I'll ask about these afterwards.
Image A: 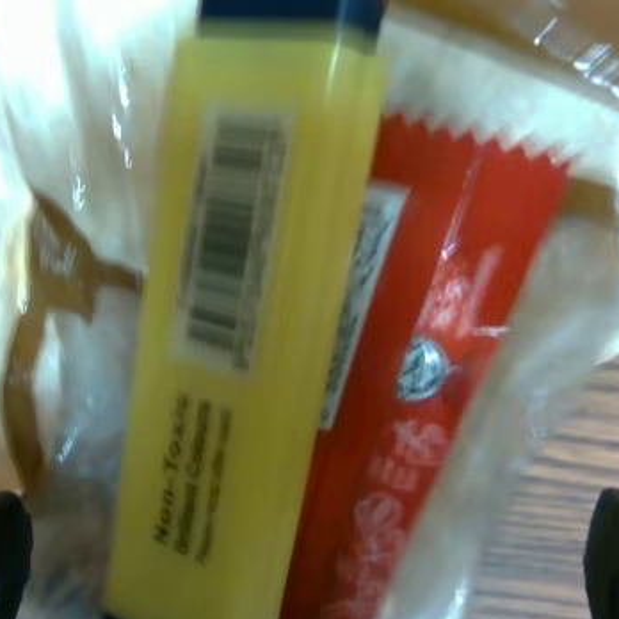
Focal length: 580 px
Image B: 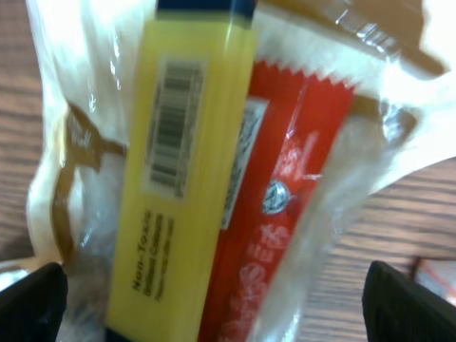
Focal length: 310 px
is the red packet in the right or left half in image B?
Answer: right
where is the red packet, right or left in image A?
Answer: right
